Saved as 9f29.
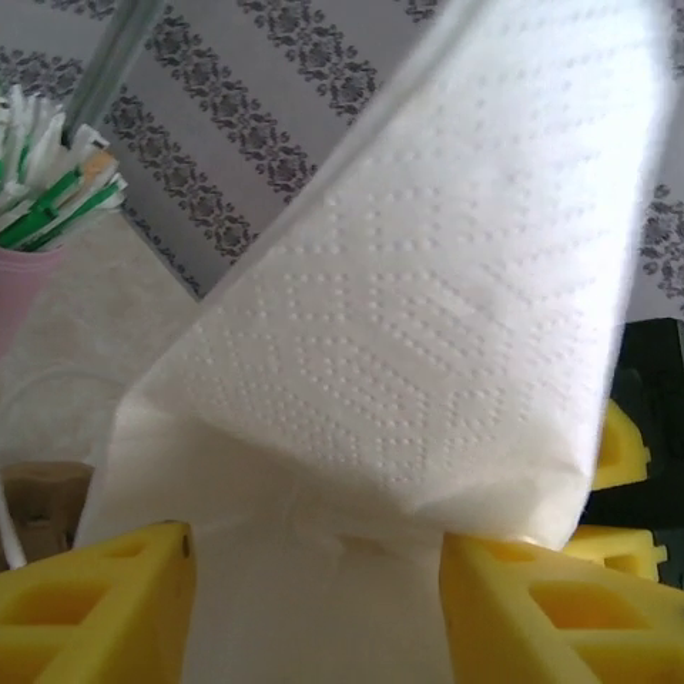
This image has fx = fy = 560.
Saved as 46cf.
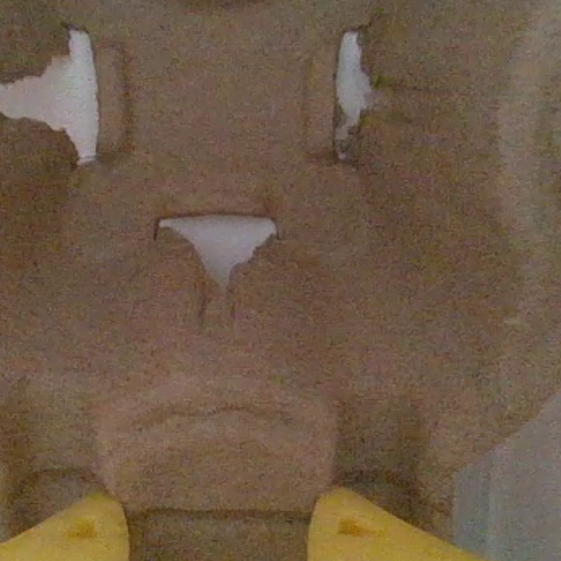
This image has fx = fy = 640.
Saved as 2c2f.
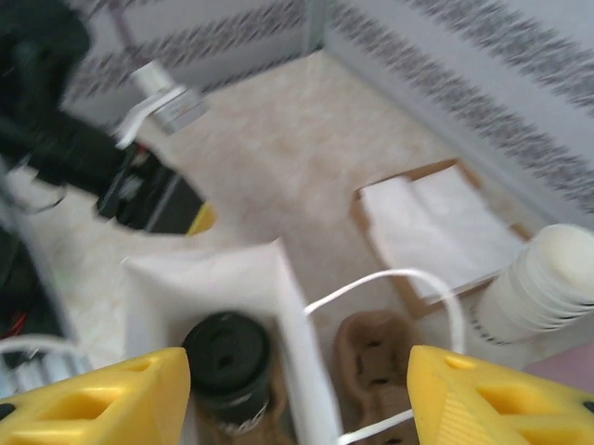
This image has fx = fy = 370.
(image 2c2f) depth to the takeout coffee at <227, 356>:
32.6 centimetres
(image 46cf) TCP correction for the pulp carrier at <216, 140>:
0.0 centimetres to the left / 4.7 centimetres up
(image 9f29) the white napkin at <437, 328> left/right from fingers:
1.5 centimetres to the right
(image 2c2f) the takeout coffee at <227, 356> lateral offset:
6.2 centimetres to the left
